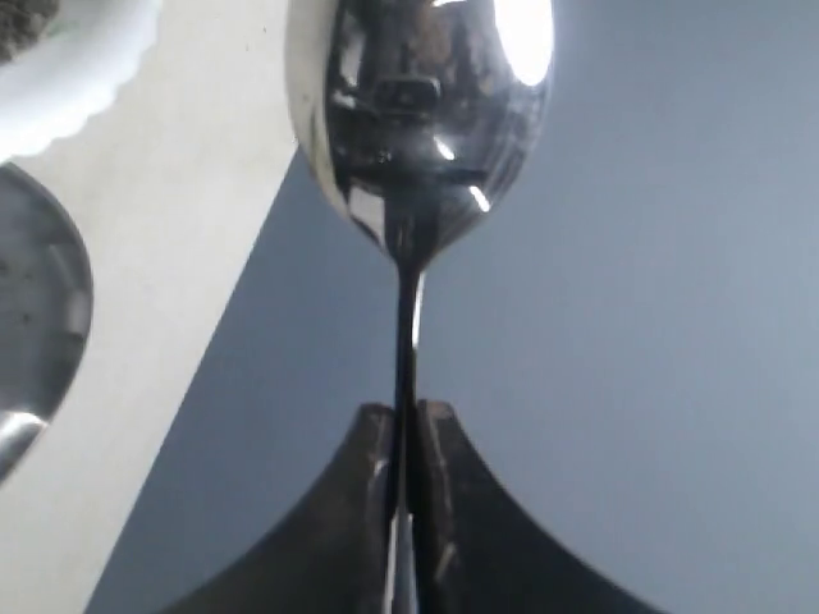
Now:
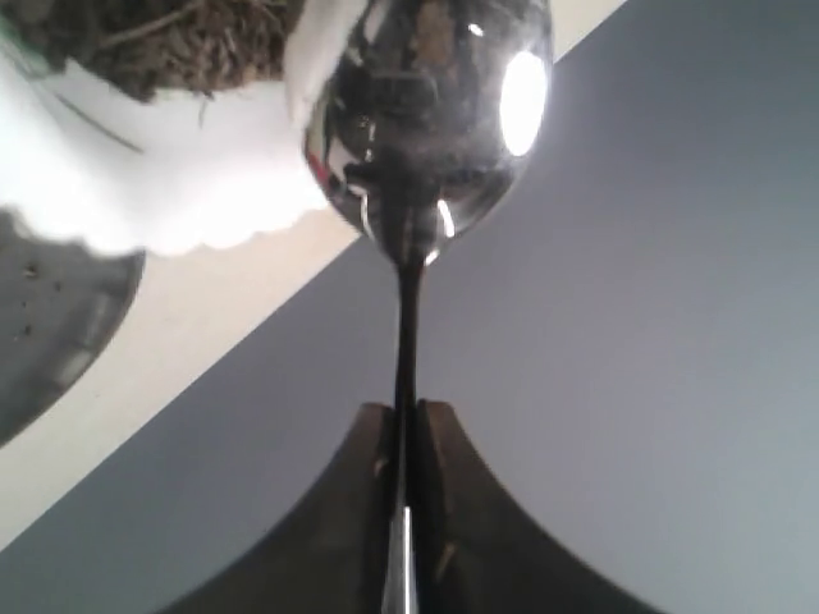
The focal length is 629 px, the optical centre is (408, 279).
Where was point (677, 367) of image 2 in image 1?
[641, 174]
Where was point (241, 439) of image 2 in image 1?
[296, 389]
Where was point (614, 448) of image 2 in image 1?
[612, 267]
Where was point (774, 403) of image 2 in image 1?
[741, 166]
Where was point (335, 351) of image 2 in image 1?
[341, 286]
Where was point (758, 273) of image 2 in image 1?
[682, 57]
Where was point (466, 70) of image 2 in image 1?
moved
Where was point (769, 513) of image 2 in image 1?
[772, 265]
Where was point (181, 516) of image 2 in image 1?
[275, 469]
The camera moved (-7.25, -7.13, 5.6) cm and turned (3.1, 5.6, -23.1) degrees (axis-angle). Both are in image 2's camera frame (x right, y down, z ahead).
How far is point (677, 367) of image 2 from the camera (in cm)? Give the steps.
Same point in image 1: (641, 174)
Lens distortion: small
With the camera's turn undone = (641, 174) rotated by (-3.1, -5.6, 23.1) degrees = (589, 295)
Shift in x = 589 - 677 = -88 px
Pixels from centre = 589 - 408 = 181 px
Depth = (focal length * move right - pixels from centre * move ahead) / shift = (629 * (-7.25) - 181 * 5.6) / (-88) = (-4560.25 - 1013.6) / (-88) = -5573.85 / (-88) = 63.3 cm
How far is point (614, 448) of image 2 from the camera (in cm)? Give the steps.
Same point in image 1: (612, 267)
Lens distortion: small
With the camera's turn undone = (612, 267) rotated by (-3.1, -5.6, 23.1) degrees = (530, 367)
Shift in x = 530 - 614 = -84 px
Pixels from centre = 530 - 408 = 122 px
Depth = (focal length * move right - pixels from centre * move ahead) / shift = (629 * (-7.25) - 122 * 5.6) / (-84) = (-4560.25 - 683.2) / (-84) = -5243.45 / (-84) = 62.4 cm
